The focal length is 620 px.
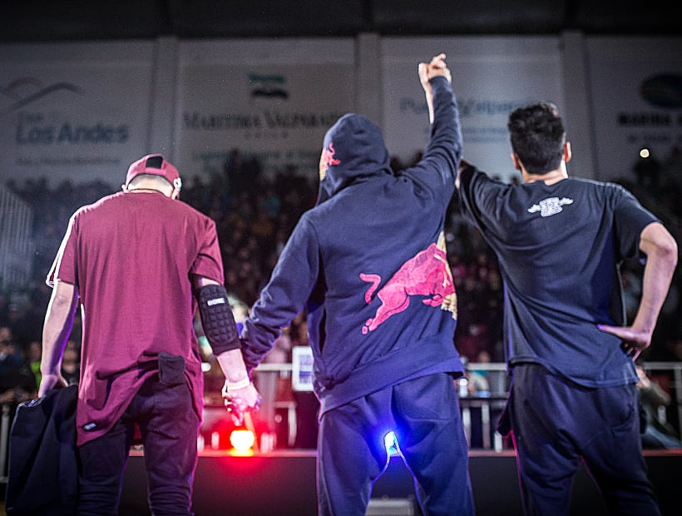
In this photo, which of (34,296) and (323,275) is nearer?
(323,275)

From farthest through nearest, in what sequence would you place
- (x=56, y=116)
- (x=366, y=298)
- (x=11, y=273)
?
(x=56, y=116) > (x=11, y=273) > (x=366, y=298)

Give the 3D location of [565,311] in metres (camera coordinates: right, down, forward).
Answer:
(0.65, 0.16, 1.81)

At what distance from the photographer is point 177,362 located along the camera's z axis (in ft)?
5.71

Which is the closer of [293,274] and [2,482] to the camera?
[293,274]

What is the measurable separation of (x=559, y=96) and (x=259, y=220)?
4.72m

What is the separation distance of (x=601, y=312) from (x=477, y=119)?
7.19 meters

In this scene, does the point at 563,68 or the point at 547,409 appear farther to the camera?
the point at 563,68

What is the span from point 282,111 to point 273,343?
7155 mm

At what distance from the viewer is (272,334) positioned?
1850mm

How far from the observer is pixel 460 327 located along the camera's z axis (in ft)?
21.1

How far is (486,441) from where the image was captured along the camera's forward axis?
5109 mm

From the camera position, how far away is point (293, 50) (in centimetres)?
872

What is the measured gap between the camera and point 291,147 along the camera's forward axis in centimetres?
856

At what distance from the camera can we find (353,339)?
1674 millimetres

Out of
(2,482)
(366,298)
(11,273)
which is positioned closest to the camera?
(366,298)

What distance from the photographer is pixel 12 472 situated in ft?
5.55

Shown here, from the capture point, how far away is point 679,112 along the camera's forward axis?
29.4 ft

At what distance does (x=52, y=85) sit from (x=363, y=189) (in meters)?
7.74

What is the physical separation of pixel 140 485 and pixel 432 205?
1.64 metres

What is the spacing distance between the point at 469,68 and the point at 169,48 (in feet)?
13.8

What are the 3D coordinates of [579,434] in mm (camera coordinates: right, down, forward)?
(651, 483, 1703)

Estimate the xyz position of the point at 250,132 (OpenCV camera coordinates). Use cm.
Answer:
(-125, -173, 863)
